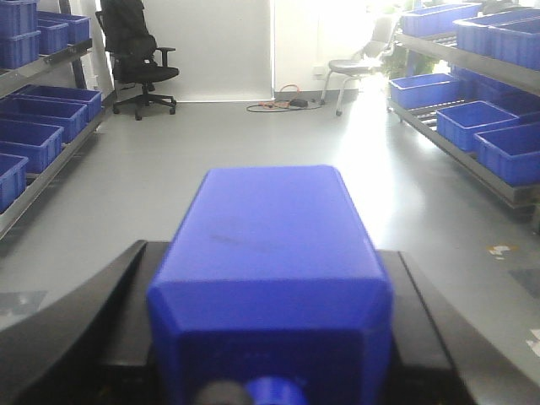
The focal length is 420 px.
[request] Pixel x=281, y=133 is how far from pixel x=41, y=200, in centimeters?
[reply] 159cm
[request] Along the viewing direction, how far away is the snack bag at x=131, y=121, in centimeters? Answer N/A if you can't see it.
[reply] N/A
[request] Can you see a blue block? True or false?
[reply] True
